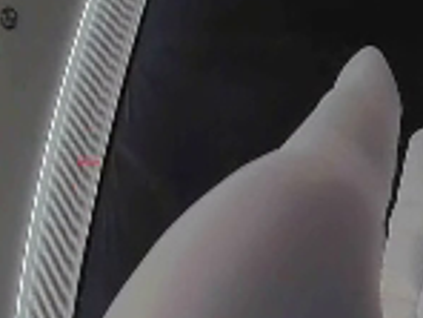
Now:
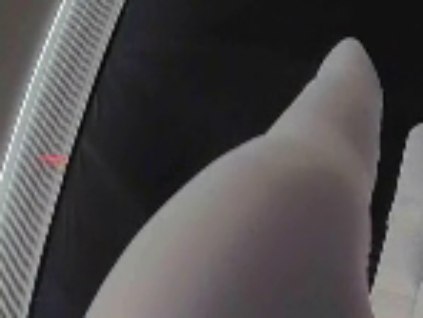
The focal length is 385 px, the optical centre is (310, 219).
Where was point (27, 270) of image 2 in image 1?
[69, 275]
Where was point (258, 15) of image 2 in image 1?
[285, 2]
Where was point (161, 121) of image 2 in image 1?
[194, 117]
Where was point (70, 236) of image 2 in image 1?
[109, 237]
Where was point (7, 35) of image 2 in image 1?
[32, 47]
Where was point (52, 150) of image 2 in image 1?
[86, 154]
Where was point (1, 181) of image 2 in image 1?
[38, 190]
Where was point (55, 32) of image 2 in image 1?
[80, 37]
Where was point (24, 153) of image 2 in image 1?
[58, 160]
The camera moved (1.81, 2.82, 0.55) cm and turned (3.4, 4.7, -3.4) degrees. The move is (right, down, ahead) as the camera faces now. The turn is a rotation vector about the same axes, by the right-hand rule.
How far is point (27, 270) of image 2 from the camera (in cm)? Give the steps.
Same point in image 1: (69, 275)
Lens distortion: too large to triangulate
Depth by eye ≈ 110.5 cm
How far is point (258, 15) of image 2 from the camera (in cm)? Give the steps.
Same point in image 1: (285, 2)
Lens distortion: too large to triangulate
Depth by eye ≈ 99.2 cm
